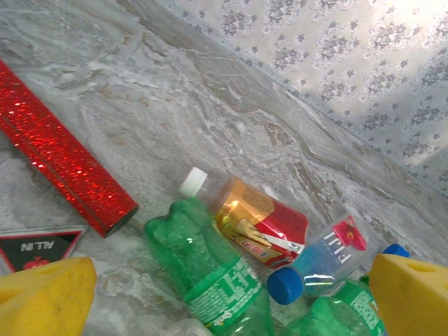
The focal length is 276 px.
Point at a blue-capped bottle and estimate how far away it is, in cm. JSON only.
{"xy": [325, 257], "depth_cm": 27.1}
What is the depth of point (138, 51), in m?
0.387
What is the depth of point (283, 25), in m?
0.481
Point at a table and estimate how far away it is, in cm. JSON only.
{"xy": [140, 104], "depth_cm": 33.6}
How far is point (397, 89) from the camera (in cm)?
51.0
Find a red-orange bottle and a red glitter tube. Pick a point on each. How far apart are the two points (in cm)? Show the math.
Red-orange bottle: at (262, 225), depth: about 25.8 cm
Red glitter tube: at (63, 164), depth: about 22.0 cm
Offset in the image plane: about 17.5 cm
Depth offset = 25.8 - 22.0 = 3.8 cm
Distance = sqrt(offset in the image plane^2 + depth offset^2) = sqrt(17.5^2 + 3.8^2) = 17.9 cm
